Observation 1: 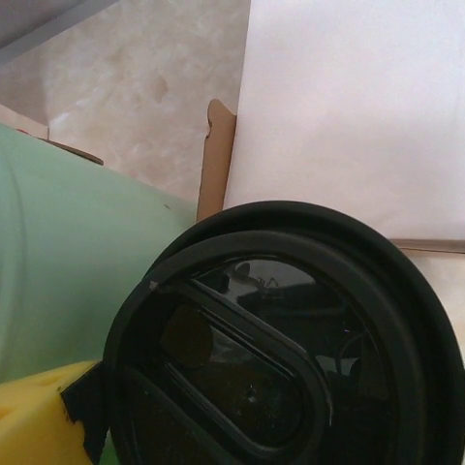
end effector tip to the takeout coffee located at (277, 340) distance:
20 mm
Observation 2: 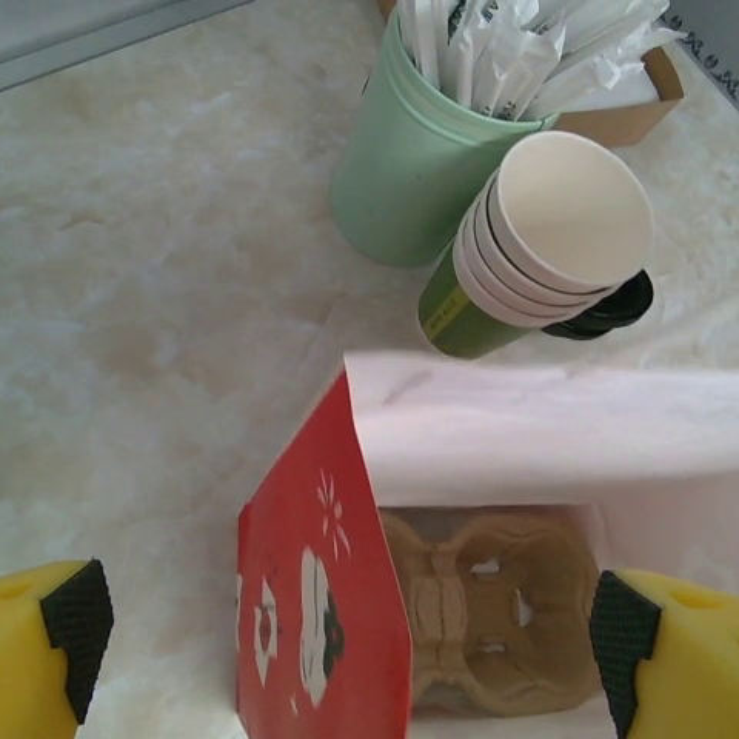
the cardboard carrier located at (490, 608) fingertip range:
313 mm
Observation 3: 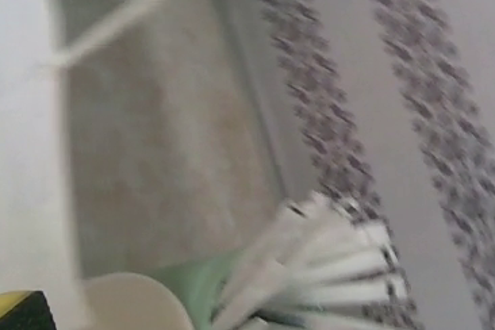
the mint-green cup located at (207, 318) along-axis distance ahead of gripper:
148 mm
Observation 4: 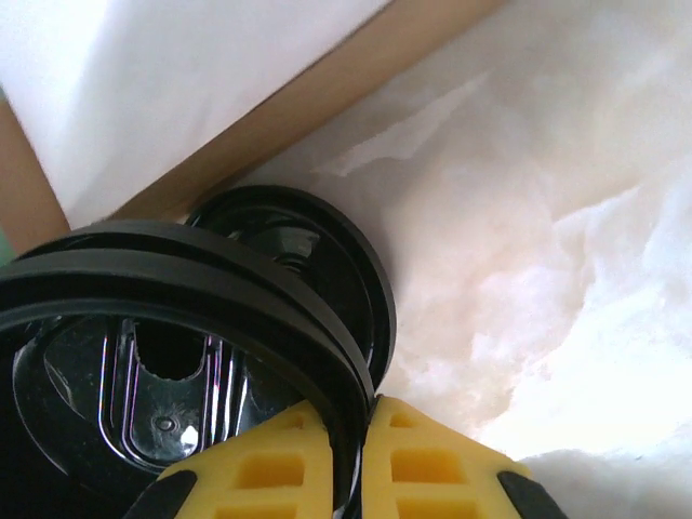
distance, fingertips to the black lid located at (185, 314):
48 mm
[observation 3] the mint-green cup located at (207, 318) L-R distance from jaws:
Left by 56 mm
